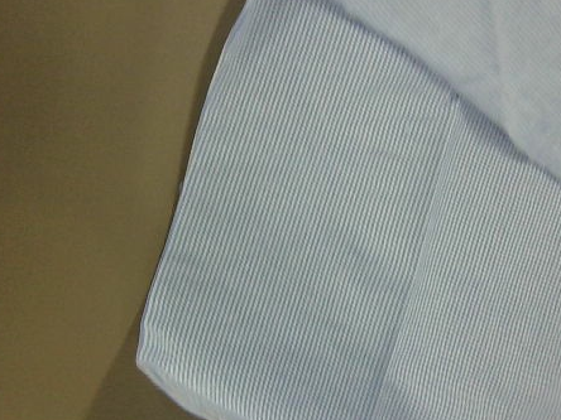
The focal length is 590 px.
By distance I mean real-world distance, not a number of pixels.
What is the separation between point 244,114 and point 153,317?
0.109m

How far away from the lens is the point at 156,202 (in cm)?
28.7

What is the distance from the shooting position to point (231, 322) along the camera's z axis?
0.968 ft

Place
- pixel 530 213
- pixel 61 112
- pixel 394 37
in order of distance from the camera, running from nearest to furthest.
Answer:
pixel 61 112
pixel 394 37
pixel 530 213

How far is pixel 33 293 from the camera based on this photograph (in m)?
0.280

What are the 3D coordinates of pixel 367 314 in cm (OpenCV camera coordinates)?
(4.5, 5.5, 30.7)

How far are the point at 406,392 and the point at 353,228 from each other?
0.095 meters

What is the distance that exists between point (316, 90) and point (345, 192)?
0.054 metres

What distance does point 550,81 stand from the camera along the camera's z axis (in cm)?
31.5

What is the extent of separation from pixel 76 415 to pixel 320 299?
13.3 cm

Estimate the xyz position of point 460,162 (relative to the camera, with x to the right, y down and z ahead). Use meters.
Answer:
(0.096, -0.026, 0.312)

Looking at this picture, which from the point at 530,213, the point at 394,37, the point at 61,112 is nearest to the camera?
the point at 61,112

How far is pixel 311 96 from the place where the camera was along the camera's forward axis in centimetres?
29.5

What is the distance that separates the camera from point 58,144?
27.7 cm

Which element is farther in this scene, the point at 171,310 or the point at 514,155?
the point at 514,155

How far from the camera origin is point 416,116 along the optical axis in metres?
0.306

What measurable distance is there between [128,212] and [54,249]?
0.125 ft

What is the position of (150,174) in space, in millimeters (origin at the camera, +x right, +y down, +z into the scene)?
(-63, -17, 286)

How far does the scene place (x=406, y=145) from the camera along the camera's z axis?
306 millimetres

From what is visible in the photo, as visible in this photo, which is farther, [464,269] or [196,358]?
[464,269]

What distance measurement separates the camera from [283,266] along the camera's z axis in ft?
0.977

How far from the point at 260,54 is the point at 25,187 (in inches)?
5.05
